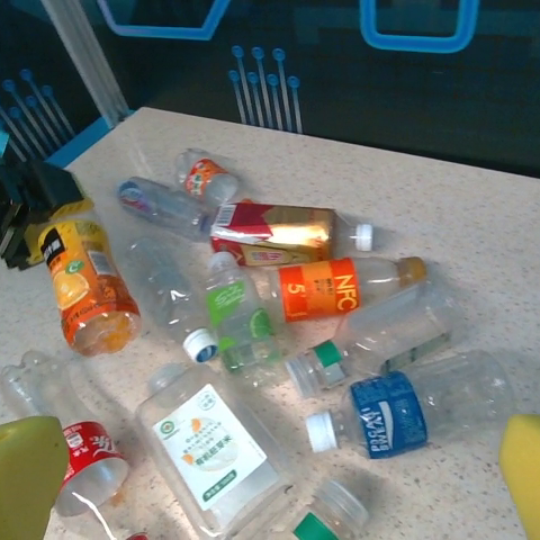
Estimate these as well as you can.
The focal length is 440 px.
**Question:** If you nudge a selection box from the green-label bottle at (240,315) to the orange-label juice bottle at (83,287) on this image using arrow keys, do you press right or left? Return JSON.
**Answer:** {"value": "left"}

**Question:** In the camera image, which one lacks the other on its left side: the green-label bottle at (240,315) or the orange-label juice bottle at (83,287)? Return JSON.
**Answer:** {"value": "the orange-label juice bottle"}

